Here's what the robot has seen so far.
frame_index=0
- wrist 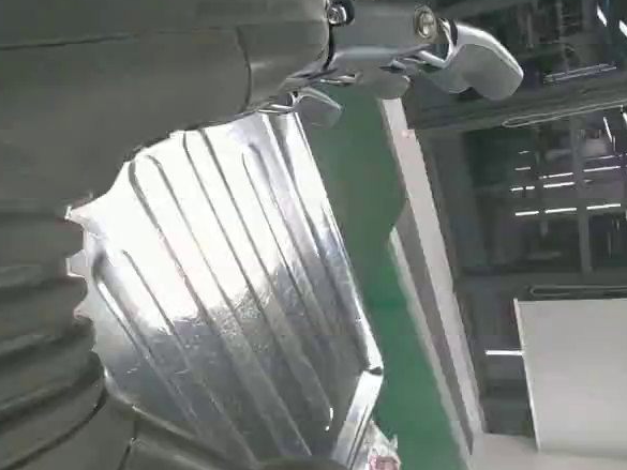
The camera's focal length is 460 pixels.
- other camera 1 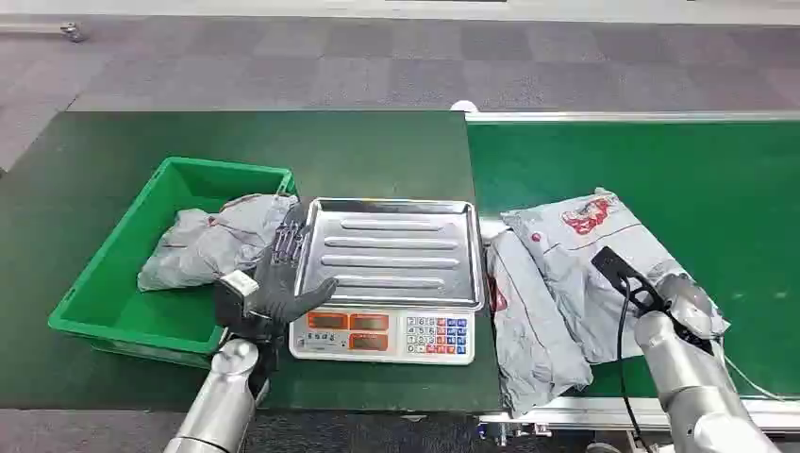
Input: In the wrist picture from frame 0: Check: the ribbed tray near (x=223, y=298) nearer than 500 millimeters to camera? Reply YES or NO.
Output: YES
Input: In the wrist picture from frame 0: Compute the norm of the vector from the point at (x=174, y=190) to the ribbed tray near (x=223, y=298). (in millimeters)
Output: around 63 millimeters
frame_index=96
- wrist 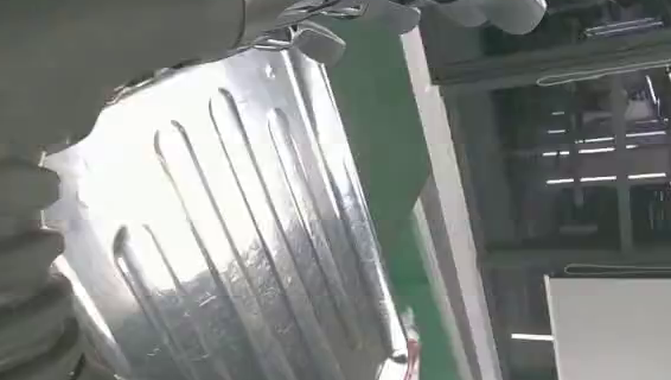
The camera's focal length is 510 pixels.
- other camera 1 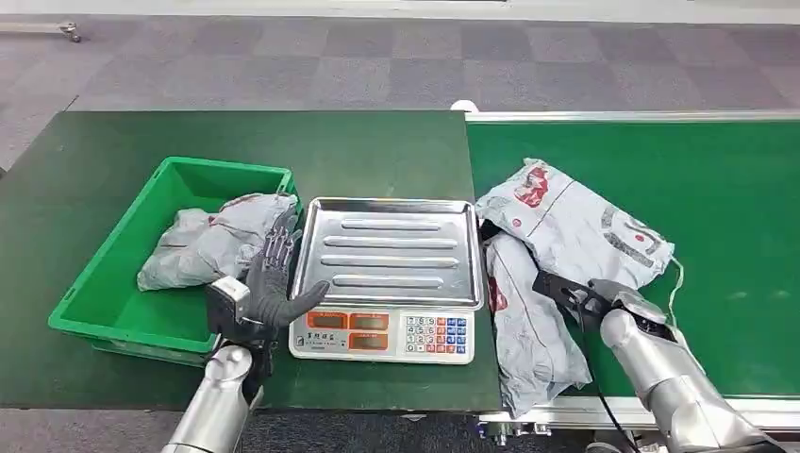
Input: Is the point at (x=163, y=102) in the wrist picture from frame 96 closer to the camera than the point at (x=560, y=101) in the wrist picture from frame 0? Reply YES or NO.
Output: YES
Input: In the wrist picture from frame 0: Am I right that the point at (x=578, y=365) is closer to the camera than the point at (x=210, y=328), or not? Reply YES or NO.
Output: NO
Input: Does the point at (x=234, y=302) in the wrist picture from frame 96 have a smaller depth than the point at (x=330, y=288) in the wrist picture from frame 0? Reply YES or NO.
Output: YES
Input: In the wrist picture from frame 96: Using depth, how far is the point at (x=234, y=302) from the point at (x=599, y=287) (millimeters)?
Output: around 2179 millimeters
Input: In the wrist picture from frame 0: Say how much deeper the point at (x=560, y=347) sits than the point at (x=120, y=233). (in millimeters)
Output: around 1885 millimeters
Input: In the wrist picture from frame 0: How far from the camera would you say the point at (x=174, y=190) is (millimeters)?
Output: around 231 millimeters
